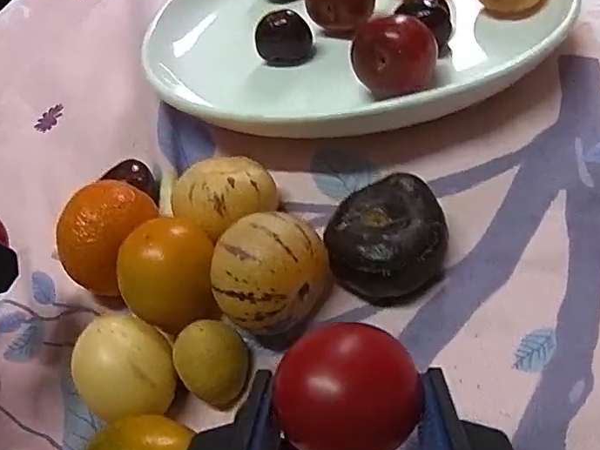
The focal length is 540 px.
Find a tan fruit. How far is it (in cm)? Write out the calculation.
Location: (269, 272)
Edge pixels: (261, 213), (277, 333)
Apparent size = sqrt((277 - 261)**2 + (333 - 213)**2) = 121 px
Physical size ~ 3.9 cm
Depth = focal length * physical size / apparent size = 540 * 3.9 / 121 = 17.4 cm
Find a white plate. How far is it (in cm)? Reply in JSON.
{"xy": [201, 60], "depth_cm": 30.2}
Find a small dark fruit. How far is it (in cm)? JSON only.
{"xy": [283, 36], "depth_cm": 27.2}
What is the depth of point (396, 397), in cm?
10.5
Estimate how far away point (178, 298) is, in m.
0.176
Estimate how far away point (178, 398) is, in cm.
17.7
